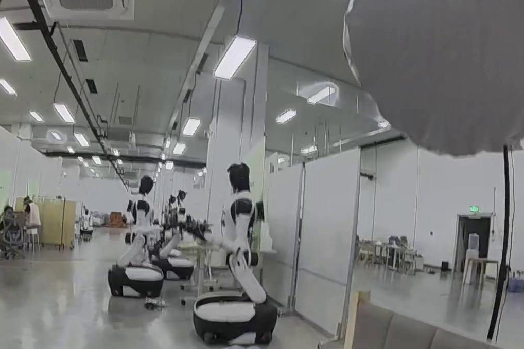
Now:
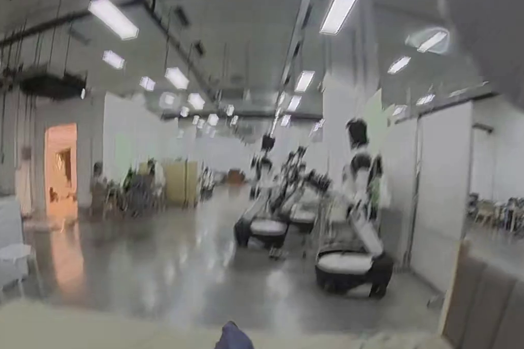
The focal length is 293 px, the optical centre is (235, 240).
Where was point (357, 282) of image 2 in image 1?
[240, 331]
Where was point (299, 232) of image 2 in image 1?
[177, 278]
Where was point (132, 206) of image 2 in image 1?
[4, 246]
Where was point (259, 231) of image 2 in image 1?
[134, 278]
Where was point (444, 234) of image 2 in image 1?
[329, 277]
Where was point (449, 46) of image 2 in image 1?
[338, 100]
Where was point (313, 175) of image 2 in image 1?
[189, 221]
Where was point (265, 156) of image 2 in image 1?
[142, 200]
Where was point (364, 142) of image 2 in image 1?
[246, 188]
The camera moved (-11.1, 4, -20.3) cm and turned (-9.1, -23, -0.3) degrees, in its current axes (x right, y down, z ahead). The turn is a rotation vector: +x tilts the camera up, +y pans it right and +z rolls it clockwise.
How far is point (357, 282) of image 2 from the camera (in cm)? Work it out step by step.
Match in image 1: (240, 331)
Lens distortion: too large to triangulate
Depth by eye ≈ 245.0 cm
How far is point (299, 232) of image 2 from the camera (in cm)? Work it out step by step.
Match in image 1: (177, 278)
Lens distortion: small
Corrected for the turn = (177, 278) rotated by (9.1, 23, 0.3) degrees = (296, 231)
Shift in x = 296 - 299 = -3 px, too small to triangulate
Depth by eye ≈ 522.6 cm
